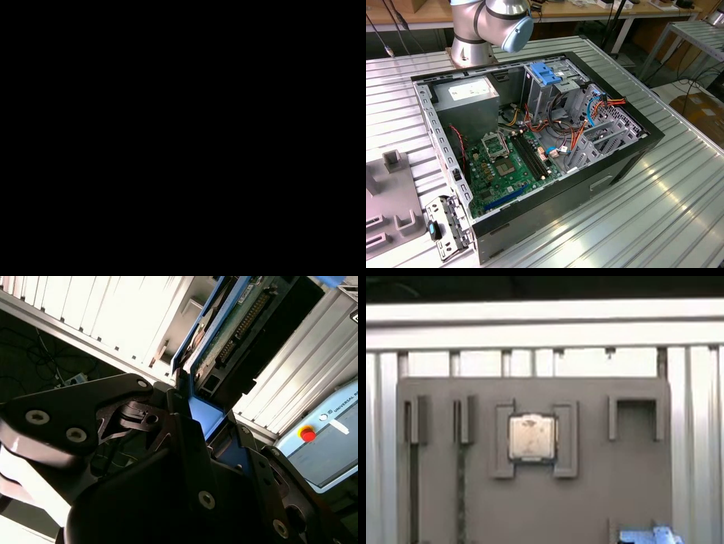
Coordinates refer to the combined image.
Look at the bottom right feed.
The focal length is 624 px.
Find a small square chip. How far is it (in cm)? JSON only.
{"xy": [534, 436], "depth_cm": 45.5}
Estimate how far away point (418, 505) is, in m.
0.462
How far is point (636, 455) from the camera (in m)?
0.470
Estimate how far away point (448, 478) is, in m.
0.463
